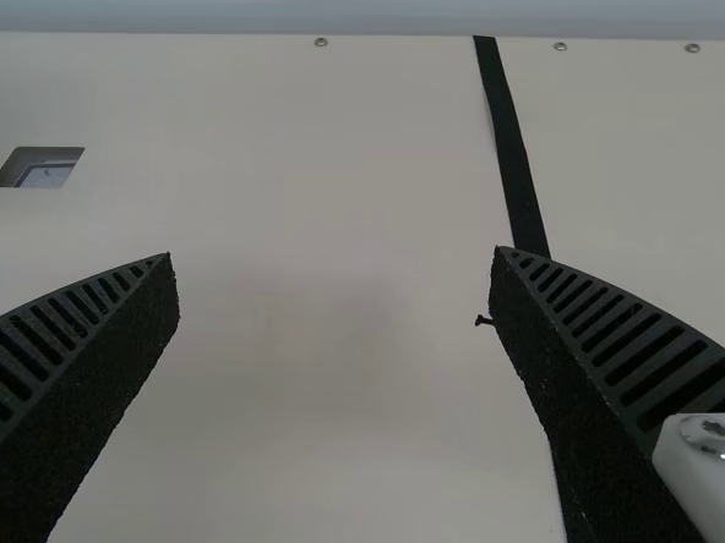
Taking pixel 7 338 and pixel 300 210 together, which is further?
pixel 300 210

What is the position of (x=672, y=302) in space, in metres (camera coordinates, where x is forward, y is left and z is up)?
(0.319, -0.208, -0.021)

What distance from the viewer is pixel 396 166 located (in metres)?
0.40

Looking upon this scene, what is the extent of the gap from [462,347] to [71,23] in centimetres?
60.3

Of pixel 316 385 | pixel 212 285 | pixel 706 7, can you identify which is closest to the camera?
pixel 316 385

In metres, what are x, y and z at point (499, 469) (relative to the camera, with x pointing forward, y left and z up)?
(0.257, -0.073, -0.106)

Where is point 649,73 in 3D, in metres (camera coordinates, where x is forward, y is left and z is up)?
(0.480, -0.291, 0.200)

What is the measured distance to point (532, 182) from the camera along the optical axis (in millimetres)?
386

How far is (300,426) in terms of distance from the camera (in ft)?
0.89

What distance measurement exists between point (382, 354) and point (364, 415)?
0.04m

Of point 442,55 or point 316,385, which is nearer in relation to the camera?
point 316,385

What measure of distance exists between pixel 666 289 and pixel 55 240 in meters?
0.44

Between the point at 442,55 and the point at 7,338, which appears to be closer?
the point at 7,338

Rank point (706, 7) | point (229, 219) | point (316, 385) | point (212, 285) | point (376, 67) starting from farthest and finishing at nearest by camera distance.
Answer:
point (706, 7)
point (376, 67)
point (229, 219)
point (212, 285)
point (316, 385)

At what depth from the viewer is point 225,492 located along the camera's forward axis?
0.825 feet

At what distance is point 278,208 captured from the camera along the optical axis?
37.3 centimetres

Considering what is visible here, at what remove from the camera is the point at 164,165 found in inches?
15.87

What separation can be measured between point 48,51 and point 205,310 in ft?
1.32

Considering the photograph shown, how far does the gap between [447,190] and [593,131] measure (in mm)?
157

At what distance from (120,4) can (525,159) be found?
0.50 m

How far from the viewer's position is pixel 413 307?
1.044ft

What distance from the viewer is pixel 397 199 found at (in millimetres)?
377

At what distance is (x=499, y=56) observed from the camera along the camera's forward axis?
499 millimetres
